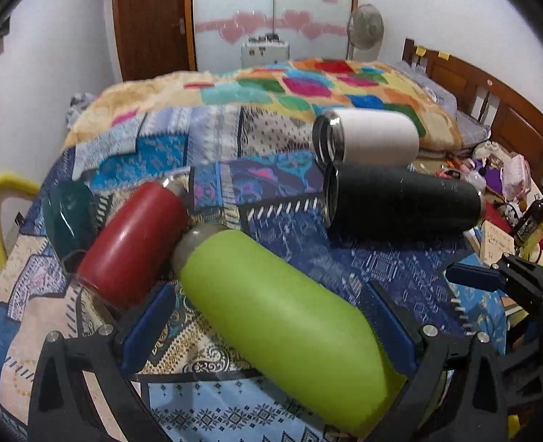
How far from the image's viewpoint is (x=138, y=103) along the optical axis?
1.628ft

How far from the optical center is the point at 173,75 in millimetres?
726

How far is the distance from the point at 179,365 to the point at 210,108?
0.482 meters

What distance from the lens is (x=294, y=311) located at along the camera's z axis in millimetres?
101

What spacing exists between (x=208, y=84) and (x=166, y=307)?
66.0 cm

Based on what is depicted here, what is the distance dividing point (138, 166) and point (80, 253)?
31.4cm

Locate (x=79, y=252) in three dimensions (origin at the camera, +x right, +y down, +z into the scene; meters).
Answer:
(-0.179, 0.030, 0.148)

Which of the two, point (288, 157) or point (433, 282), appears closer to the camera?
point (433, 282)

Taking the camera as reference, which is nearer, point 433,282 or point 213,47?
point 433,282

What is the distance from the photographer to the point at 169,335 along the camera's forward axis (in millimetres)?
138

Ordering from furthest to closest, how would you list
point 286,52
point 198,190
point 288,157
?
point 286,52 → point 288,157 → point 198,190

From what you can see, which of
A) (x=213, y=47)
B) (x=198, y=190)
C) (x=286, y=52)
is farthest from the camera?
(x=213, y=47)

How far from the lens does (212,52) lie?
1.482 m

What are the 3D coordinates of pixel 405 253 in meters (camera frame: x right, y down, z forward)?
(0.136, 0.033, 0.194)

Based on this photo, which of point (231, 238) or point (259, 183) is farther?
point (259, 183)

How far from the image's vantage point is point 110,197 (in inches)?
9.79

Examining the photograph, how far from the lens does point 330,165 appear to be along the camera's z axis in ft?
0.650

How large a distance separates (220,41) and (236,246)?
206.7 centimetres

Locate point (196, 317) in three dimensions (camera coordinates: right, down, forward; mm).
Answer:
(-57, 74, 152)

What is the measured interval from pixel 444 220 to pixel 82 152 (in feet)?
2.510

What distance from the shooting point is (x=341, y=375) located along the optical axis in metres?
0.078

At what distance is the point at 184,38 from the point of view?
5.447 ft

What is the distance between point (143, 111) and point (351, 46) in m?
1.932
